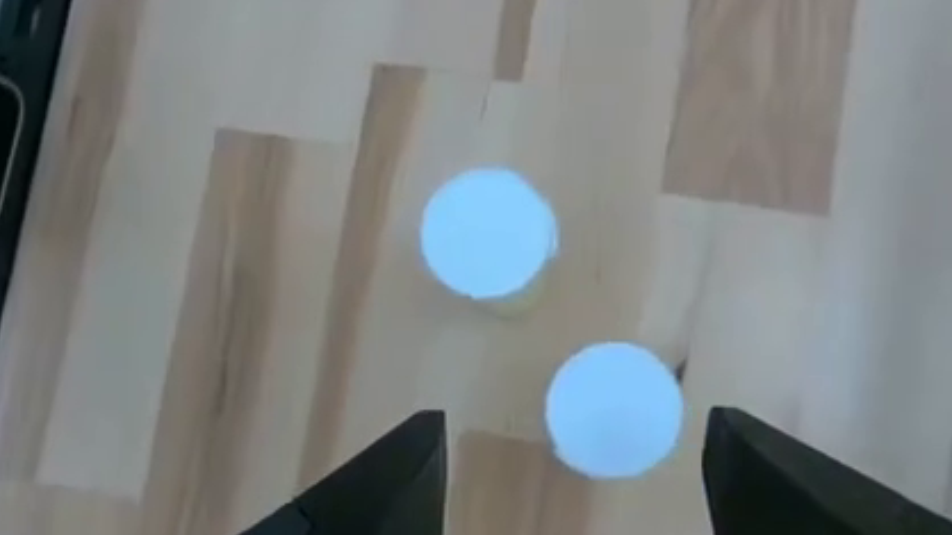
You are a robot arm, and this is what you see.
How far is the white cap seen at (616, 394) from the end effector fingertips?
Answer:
Close to 34 mm.
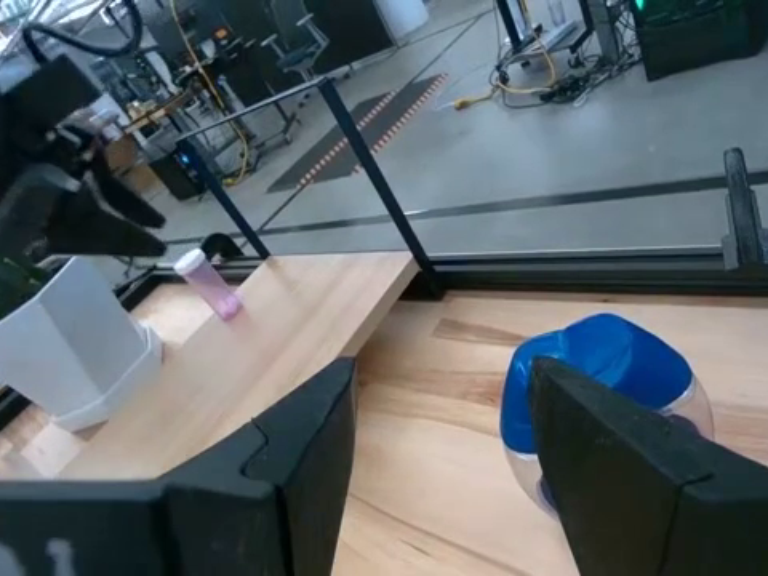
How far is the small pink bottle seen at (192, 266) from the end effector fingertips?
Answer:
Close to 362 mm.
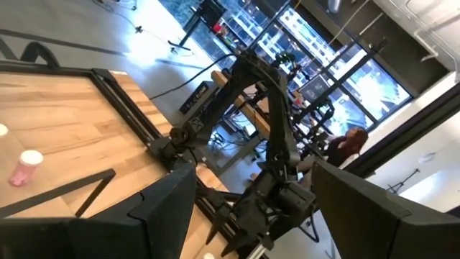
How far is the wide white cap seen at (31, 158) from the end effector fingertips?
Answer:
Close to 394 mm.
